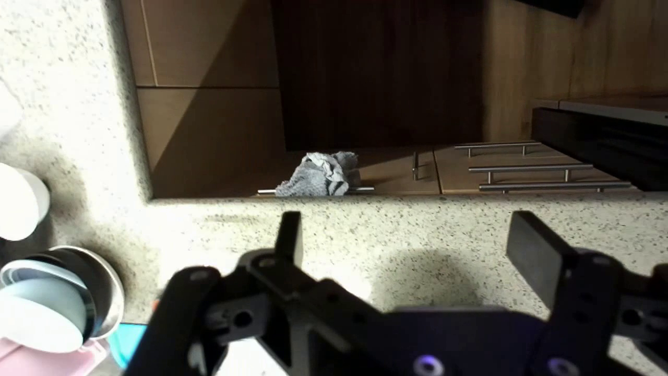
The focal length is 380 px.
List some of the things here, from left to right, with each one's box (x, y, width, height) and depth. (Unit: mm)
1. white bowl: [0, 278, 87, 75], 582 mm
2. white cup: [0, 163, 50, 78], 594 mm
3. white cup: [0, 80, 22, 58], 629 mm
4. white bowl: [0, 259, 87, 31], 582 mm
5. wooden drawer: [138, 88, 147, 110], 809 mm
6. wooden drawer: [143, 0, 135, 88], 865 mm
7. gray cloth: [276, 151, 84, 45], 636 mm
8. wooden drawer: [355, 149, 85, 46], 885 mm
9. wooden drawer: [434, 146, 183, 48], 912 mm

